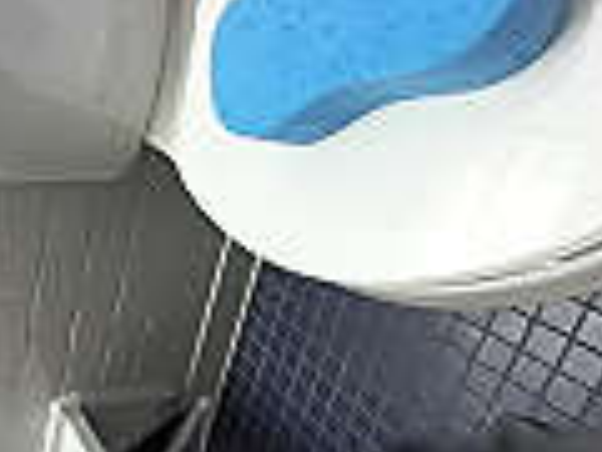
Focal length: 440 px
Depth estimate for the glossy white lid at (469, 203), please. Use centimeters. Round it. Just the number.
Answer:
28
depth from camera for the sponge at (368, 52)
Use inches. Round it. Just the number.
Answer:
10
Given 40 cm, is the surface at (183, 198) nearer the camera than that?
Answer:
No.
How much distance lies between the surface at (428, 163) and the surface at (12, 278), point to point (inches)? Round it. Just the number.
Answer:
29
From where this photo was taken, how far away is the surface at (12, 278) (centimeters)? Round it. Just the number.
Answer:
72
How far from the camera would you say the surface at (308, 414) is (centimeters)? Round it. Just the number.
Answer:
97
